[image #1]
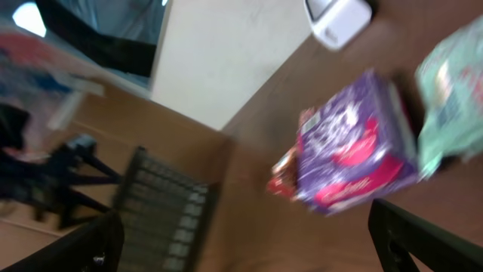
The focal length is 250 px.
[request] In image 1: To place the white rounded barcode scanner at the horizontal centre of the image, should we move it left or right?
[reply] Left
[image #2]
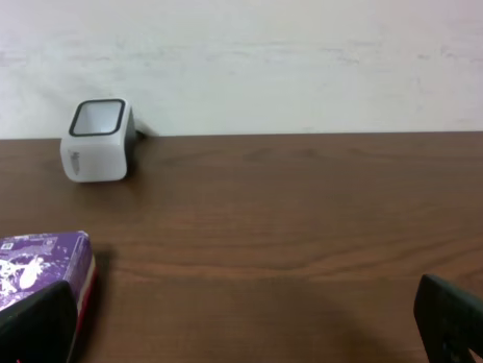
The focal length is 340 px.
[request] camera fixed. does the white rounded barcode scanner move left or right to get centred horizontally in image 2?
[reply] Right
